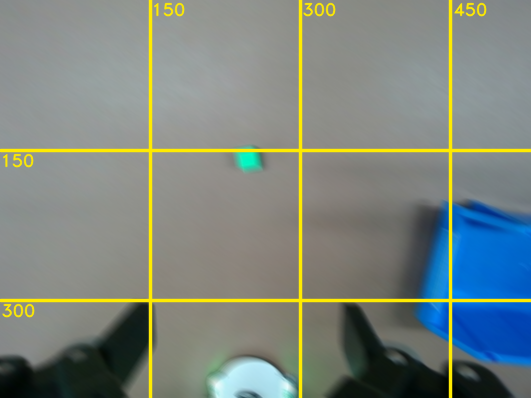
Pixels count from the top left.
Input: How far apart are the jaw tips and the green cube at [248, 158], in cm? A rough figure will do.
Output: ~44 cm
